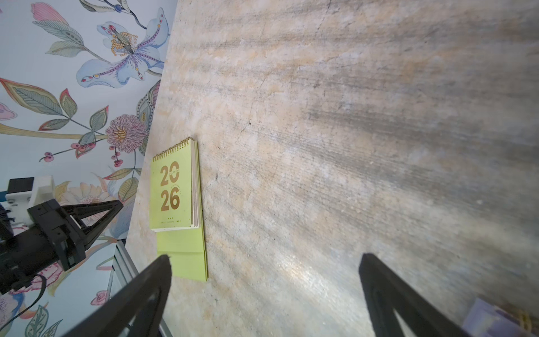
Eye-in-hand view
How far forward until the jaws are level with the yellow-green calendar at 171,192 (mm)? 215 millimetres
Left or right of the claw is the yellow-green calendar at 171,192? Left
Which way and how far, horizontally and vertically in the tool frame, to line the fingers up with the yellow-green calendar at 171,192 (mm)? 166 millimetres to the left / 110 millimetres down
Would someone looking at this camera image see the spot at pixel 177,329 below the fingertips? Yes
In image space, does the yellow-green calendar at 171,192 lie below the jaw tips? No
